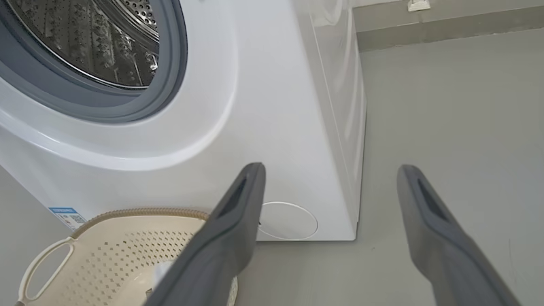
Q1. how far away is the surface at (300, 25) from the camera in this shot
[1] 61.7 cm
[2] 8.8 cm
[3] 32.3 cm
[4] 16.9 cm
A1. 3

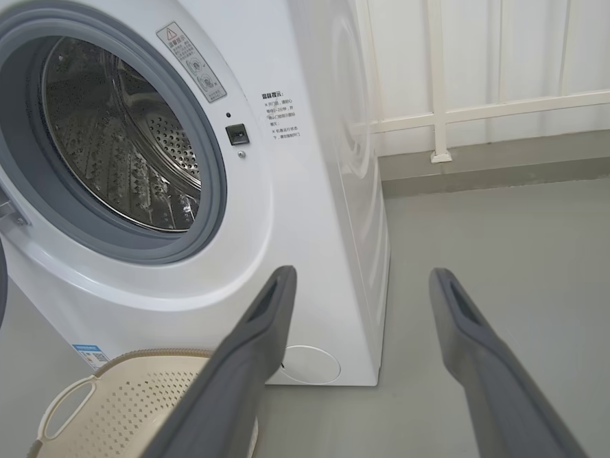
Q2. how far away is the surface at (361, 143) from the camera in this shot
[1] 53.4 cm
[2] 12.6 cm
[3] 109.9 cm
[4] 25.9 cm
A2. 1

